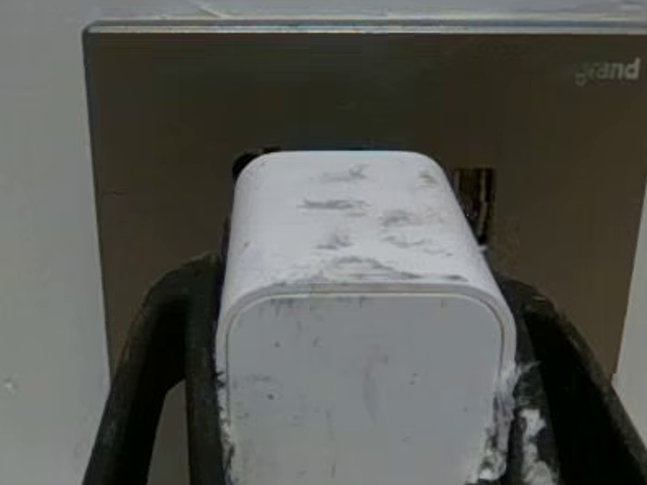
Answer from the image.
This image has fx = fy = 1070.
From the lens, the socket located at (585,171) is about 187 mm away.
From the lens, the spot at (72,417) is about 212 mm away.
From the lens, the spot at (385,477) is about 109 mm away.
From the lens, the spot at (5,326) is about 206 mm away.
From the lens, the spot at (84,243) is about 201 mm away.
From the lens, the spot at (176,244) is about 186 mm away.
